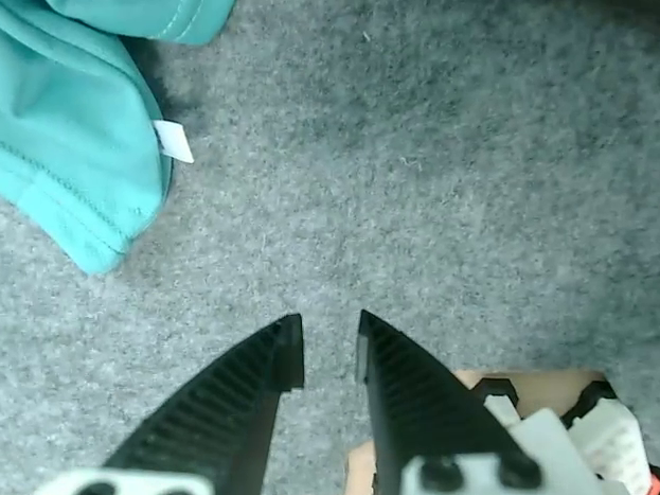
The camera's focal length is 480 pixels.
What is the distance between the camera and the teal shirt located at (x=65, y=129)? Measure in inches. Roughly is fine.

6 inches

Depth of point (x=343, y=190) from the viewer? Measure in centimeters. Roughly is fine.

18 centimeters

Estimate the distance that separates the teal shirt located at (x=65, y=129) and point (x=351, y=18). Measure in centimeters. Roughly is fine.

10 centimeters

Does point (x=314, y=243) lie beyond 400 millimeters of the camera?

no

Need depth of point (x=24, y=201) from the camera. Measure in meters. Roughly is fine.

0.17 meters

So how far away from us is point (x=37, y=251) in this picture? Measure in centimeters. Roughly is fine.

19 centimeters

